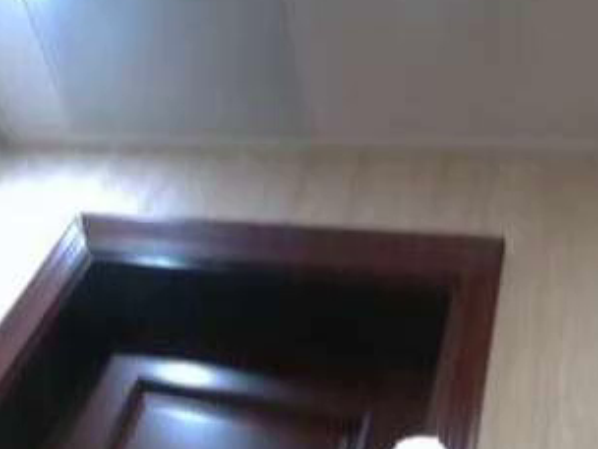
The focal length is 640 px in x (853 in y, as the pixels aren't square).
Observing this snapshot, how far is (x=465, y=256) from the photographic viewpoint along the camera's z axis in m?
1.00

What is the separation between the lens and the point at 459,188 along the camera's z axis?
1.14 m

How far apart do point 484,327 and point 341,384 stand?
268 mm

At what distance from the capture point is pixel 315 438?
3.283ft

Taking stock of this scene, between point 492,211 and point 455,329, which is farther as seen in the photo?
point 492,211

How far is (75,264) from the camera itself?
1.23 metres

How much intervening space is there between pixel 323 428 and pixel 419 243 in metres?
0.28

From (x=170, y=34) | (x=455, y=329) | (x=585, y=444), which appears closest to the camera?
(x=585, y=444)

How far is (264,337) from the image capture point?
115.2cm

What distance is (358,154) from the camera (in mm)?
1274

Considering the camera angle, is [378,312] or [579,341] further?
[378,312]

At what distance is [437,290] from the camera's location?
987mm

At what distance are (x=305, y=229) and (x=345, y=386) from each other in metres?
0.22

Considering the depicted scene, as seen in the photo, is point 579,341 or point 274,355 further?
point 274,355

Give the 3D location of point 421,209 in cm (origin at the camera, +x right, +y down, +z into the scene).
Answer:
(22.2, -1.9, 112.6)

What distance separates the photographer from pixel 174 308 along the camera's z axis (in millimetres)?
1209

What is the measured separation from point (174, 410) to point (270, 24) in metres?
0.56

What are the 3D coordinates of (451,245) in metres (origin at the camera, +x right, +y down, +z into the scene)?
(0.251, 0.025, 1.020)

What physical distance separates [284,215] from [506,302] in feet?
1.47

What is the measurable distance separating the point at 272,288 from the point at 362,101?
1.092ft

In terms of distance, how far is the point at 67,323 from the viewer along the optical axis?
119.1 centimetres

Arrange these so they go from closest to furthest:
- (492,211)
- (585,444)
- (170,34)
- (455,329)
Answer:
(585,444) < (455,329) < (492,211) < (170,34)

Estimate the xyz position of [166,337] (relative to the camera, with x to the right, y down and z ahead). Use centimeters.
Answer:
(-24.3, 16.1, 122.4)
